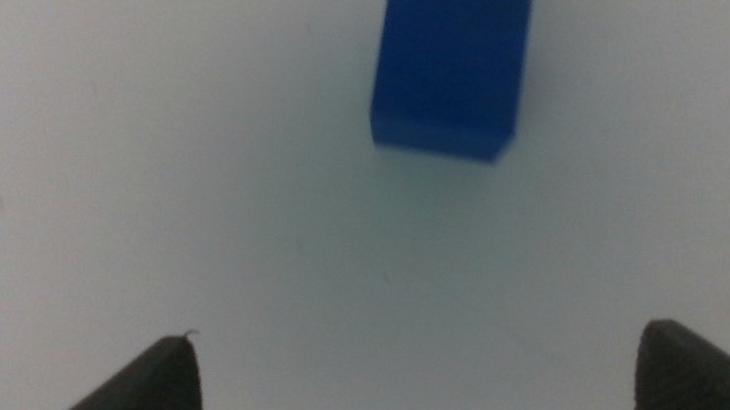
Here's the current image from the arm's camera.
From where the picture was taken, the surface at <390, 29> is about 24.0 centimetres away.
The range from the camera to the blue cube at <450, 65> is 23.6 centimetres.
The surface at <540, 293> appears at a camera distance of 27.4 centimetres.
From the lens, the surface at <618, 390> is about 27.1 centimetres away.
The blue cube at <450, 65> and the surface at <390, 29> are 2.4 centimetres apart.
